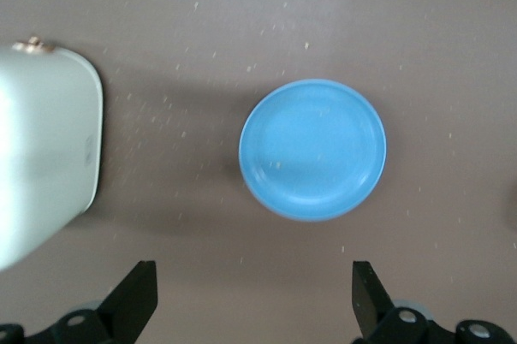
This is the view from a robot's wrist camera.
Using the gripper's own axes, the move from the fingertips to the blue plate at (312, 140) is sixty millimetres right, thirty-eight millimetres up and three hundred three millimetres forward.
